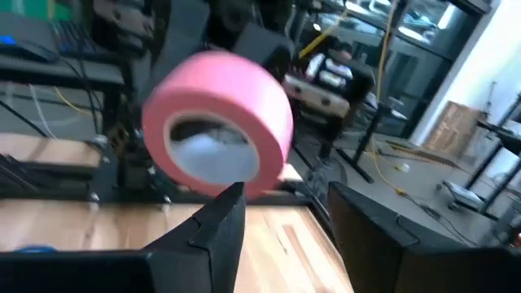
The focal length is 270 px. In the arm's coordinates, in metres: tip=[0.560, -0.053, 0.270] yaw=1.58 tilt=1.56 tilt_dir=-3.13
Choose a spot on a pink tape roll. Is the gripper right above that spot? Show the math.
Pink tape roll: at (220, 88)
Going straight down, the gripper lands: below the picture
Error right in the picture ~ -0.038 m
Error up in the picture ~ 0.004 m
Picture right, in the arm's axes = (cos(yaw), sin(yaw)) = (cos(1.58), sin(1.58)) = (-0.009, 1.000)
Picture up, in the arm's axes = (-sin(yaw), cos(yaw)) = (-1.000, -0.009)
Move = error right * picture right + error up * picture up = -0.038 * (-0.009, 1.000) + 0.004 * (-1.000, -0.009) = (-0.004, -0.038) m
New position = tip + move = (0.560, -0.053) + (-0.004, -0.038) = (0.556, -0.091) m
Length of the move = sqrt((-0.004)**2 + (-0.038)**2) = 0.038 m
Lined up (within 0.02 m)? 0.038 >= 0.02, so no
